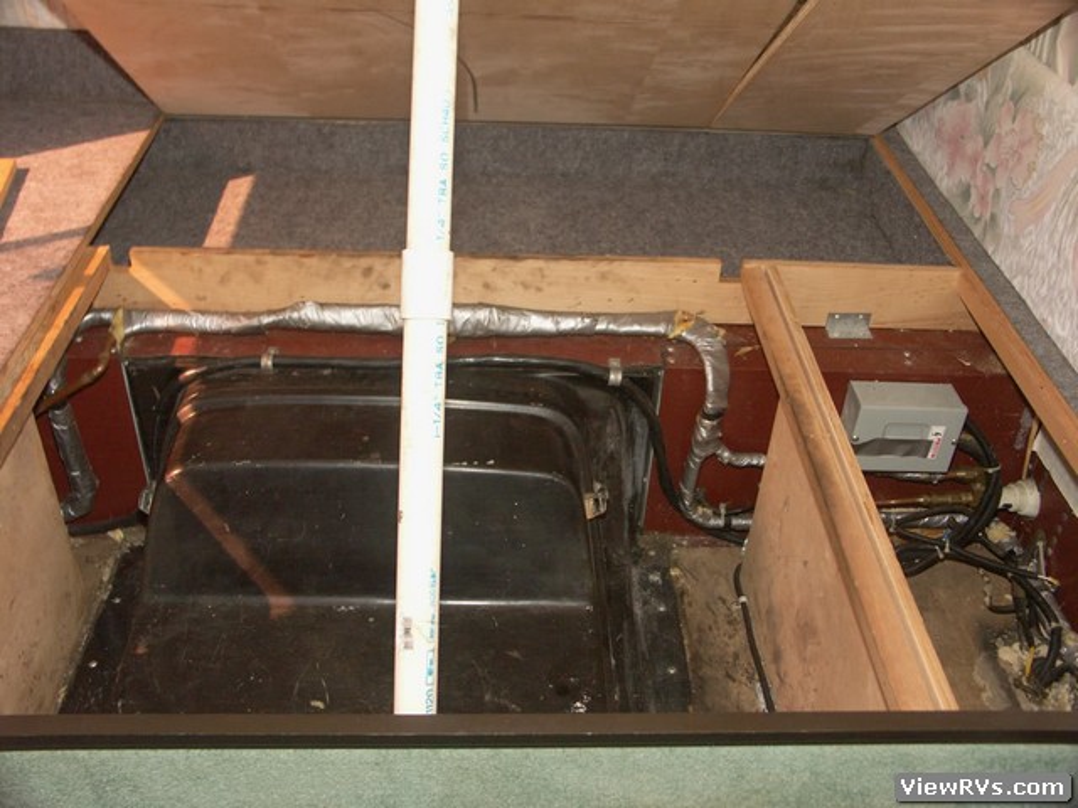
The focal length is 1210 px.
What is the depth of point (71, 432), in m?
1.812
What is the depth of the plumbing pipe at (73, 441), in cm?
184.7
